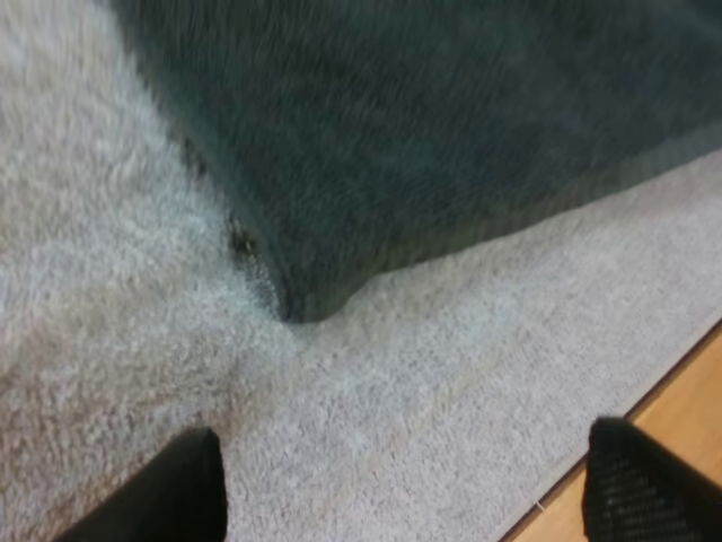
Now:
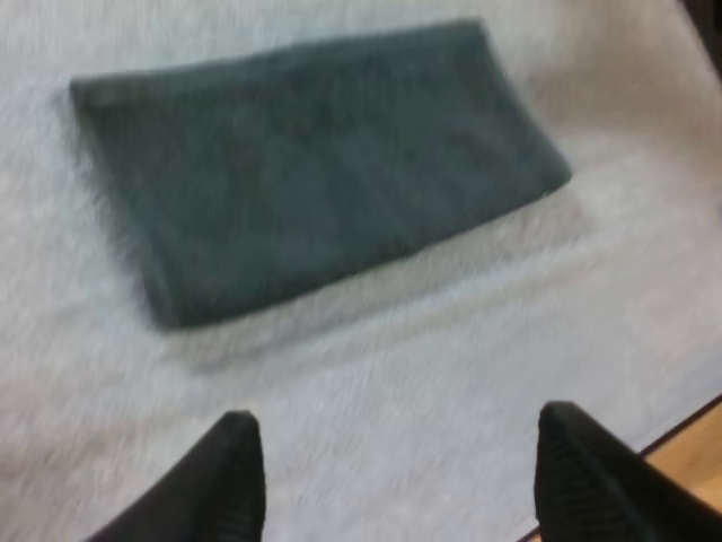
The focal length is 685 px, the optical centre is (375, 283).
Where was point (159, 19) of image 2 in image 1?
out of view
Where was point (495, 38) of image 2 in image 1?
out of view
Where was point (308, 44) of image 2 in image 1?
out of view
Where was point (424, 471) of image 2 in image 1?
[532, 317]
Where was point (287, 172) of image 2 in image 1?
out of view
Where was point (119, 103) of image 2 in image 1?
out of view
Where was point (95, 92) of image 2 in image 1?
out of view
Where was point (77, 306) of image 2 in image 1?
out of view
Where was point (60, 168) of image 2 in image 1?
out of view
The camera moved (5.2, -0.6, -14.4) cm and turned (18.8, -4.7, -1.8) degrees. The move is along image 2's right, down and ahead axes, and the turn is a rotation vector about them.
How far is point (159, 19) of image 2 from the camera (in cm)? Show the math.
In image 1: out of view, so can't triangulate
Depth by eye ≈ 38.5 cm
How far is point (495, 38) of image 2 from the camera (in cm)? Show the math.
In image 1: out of view, so can't triangulate
Depth by eye ≈ 50.7 cm
